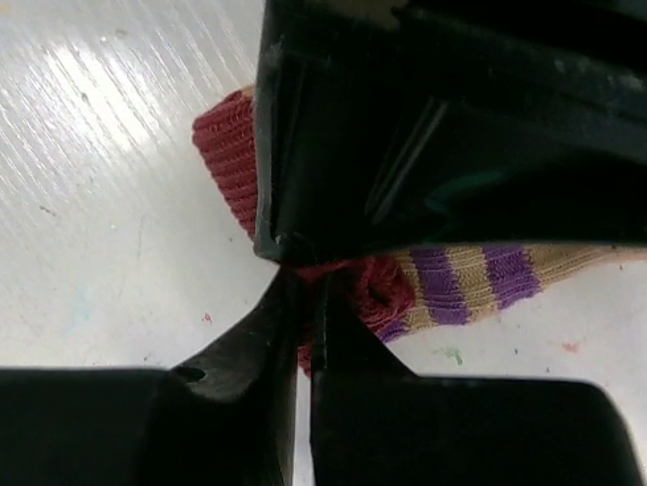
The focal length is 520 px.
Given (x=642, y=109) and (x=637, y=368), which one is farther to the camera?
(x=637, y=368)

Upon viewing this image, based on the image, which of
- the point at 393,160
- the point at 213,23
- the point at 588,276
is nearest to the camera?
the point at 393,160

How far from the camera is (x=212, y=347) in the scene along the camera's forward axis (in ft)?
0.299

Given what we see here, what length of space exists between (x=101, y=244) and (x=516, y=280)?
12.3 centimetres

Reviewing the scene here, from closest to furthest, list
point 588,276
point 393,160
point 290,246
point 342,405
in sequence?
point 342,405 < point 393,160 < point 290,246 < point 588,276

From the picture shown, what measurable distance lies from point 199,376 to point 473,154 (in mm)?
50

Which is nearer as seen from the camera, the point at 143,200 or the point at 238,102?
the point at 238,102

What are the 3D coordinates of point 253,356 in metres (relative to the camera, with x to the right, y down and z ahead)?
(-0.011, 0.018, 0.085)

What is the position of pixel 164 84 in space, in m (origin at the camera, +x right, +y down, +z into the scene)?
(-0.044, -0.044, 0.141)

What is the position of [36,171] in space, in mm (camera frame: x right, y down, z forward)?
(-81, -20, 145)

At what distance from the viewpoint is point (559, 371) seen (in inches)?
6.82

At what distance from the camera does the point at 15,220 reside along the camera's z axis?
0.488 ft

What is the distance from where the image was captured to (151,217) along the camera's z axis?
0.496ft

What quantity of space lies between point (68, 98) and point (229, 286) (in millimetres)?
69

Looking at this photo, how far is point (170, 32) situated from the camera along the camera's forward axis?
0.138 metres

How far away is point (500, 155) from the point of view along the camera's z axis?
0.238ft

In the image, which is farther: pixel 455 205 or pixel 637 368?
pixel 637 368

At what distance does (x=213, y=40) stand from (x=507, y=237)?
0.097 metres

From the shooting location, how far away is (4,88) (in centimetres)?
13.9

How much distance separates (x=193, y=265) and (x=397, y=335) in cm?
6.4

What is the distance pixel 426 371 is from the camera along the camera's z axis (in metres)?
0.170

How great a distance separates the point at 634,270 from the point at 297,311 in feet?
0.393

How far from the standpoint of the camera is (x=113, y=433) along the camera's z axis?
0.106ft
